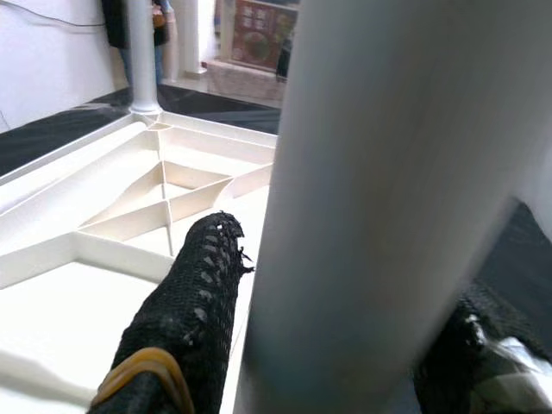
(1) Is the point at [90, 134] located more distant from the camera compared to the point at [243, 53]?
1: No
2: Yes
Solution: 1
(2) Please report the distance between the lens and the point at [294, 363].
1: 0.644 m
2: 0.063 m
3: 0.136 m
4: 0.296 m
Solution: 2
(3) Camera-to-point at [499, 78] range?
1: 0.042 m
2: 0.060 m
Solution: 1
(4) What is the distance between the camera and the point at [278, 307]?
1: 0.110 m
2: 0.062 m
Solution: 2
